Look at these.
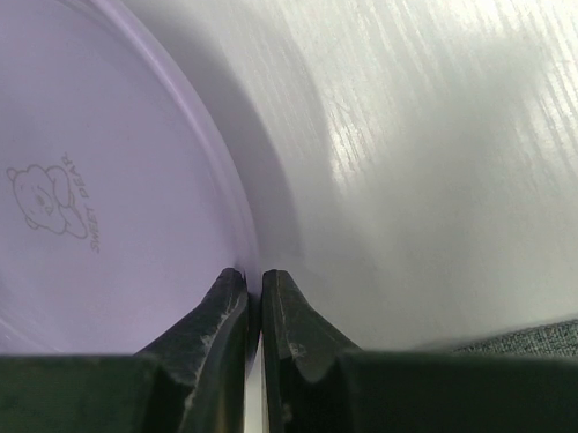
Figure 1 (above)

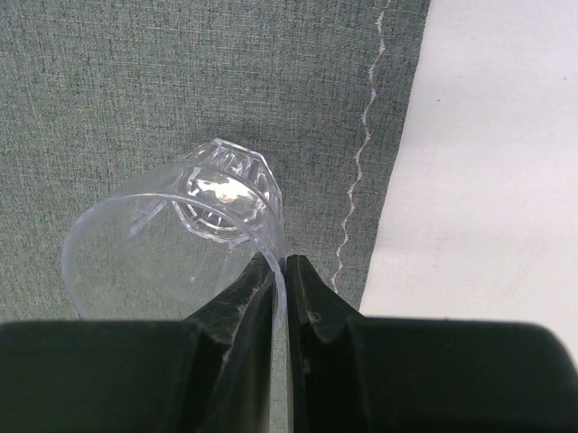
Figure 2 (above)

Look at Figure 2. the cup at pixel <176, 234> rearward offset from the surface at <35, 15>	5 centimetres.
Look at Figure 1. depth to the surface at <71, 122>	15 centimetres.
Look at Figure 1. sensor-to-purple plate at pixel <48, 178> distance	17 centimetres.
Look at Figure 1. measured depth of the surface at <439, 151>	13 centimetres.
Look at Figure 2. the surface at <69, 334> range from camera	3 centimetres.
